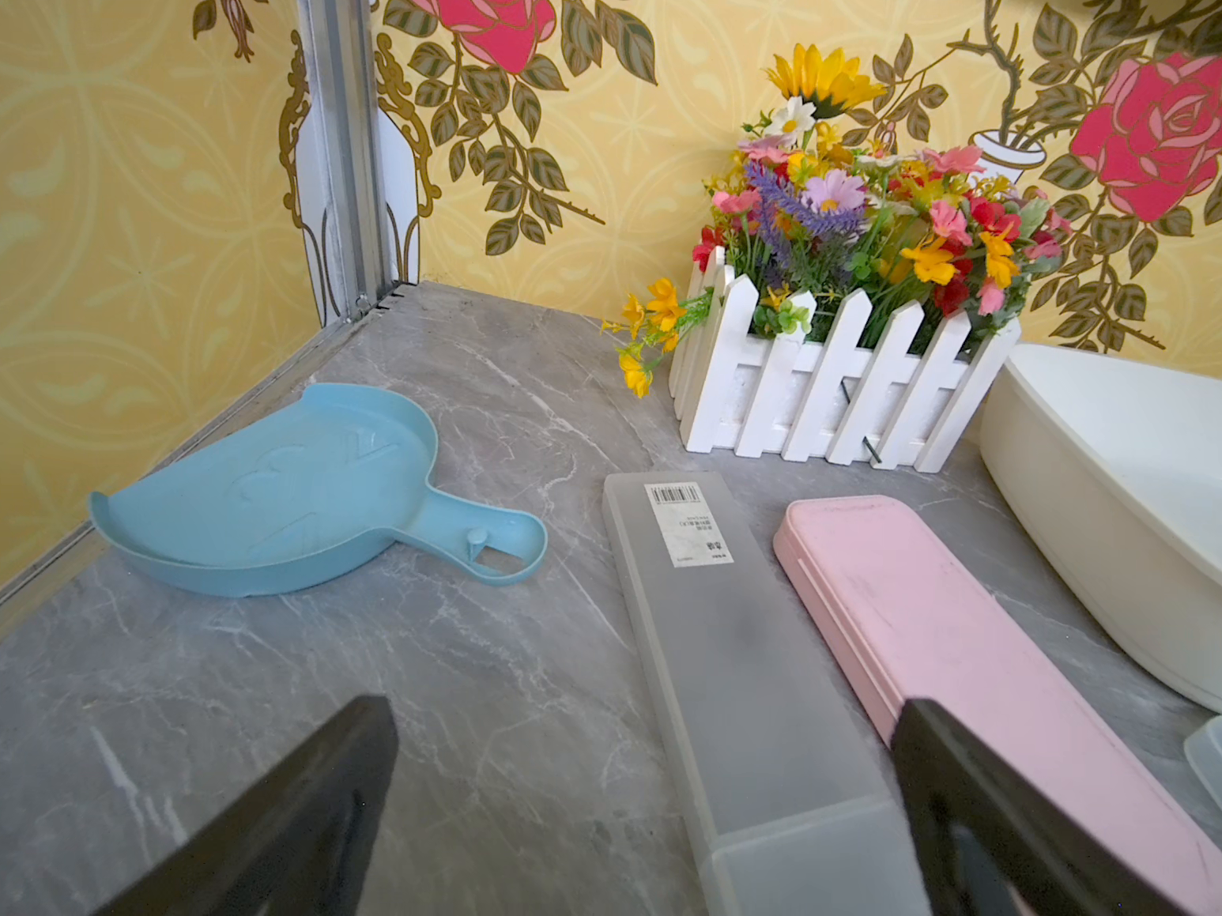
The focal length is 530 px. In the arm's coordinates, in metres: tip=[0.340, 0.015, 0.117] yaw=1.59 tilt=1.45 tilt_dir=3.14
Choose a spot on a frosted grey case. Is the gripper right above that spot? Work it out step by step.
Frosted grey case: pixel (796, 819)
Spot straight below the gripper: below the image
Offset right in the image: about 0.072 m
Offset up in the image: about 0.030 m
Image right, in the arm's axes = (cos(yaw), sin(yaw)) = (cos(1.59), sin(1.59)) = (-0.019, 1.000)
Image up, in the arm's axes = (-sin(yaw), cos(yaw)) = (-1.000, -0.019)
Move = offset right * image right + offset up * image up = 0.072 * (-0.019, 1.000) + 0.030 * (-1.000, -0.019) = (-0.031, 0.071) m
Target = tip + move = (0.340, 0.015) + (-0.031, 0.071) = (0.309, 0.086) m
Distance to move = sqrt((-0.031)^2 + 0.071^2) = 0.077 m
Lined up (within 0.02 m)? 0.077 >= 0.02, so no
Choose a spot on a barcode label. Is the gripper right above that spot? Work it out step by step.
Barcode label: pixel (685, 518)
Spot straight below the gripper: below the image
Offset right in the image: about 0.043 m
Offset up in the image: about 0.157 m
Image right, in the arm's axes = (cos(yaw), sin(yaw)) = (cos(1.59), sin(1.59)) = (-0.019, 1.000)
Image up, in the arm's axes = (-sin(yaw), cos(yaw)) = (-1.000, -0.019)
Move = offset right * image right + offset up * image up = 0.043 * (-0.019, 1.000) + 0.157 * (-1.000, -0.019) = (-0.158, 0.040) m
Target = tip + move = (0.340, 0.015) + (-0.158, 0.040) = (0.182, 0.055) m
Distance to move = sqrt((-0.158)^2 + 0.040^2) = 0.163 m
Lined up (within 0.02 m)? 0.163 >= 0.02, so no
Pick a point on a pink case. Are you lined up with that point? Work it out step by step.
Pink case: pixel (917, 631)
Spot straight below the gripper: below the image
Offset right in the image: about 0.147 m
Offset up in the image: about 0.102 m
Image right, in the arm's axes = (cos(yaw), sin(yaw)) = (cos(1.59), sin(1.59)) = (-0.019, 1.000)
Image up, in the arm's axes = (-sin(yaw), cos(yaw)) = (-1.000, -0.019)
Move = offset right * image right + offset up * image up = 0.147 * (-0.019, 1.000) + 0.102 * (-1.000, -0.019) = (-0.105, 0.145) m
Target = tip + move = (0.340, 0.015) + (-0.105, 0.145) = (0.235, 0.160) m
Distance to move = sqrt((-0.105)^2 + 0.145^2) = 0.179 m
Lined up (within 0.02 m)? 0.179 >= 0.02, so no
